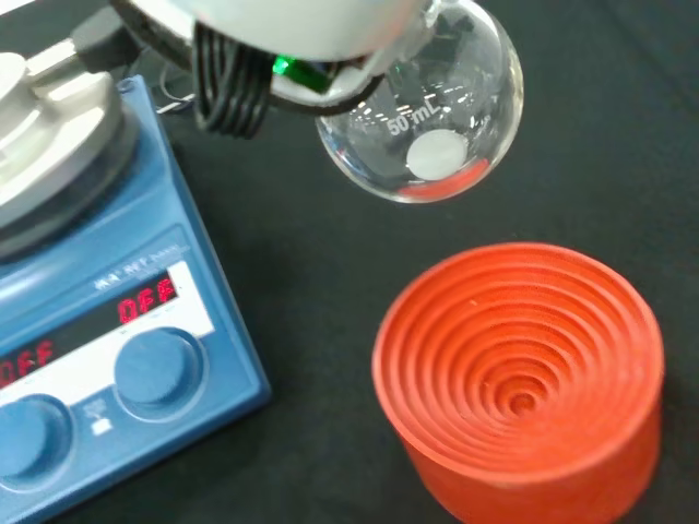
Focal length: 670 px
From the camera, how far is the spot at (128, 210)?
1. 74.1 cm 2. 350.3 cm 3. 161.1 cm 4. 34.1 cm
4.
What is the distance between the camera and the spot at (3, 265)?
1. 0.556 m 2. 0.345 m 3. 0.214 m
2.
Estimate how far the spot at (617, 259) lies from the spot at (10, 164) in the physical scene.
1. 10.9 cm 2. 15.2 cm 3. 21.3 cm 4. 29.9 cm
4.
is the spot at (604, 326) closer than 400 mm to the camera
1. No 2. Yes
2.
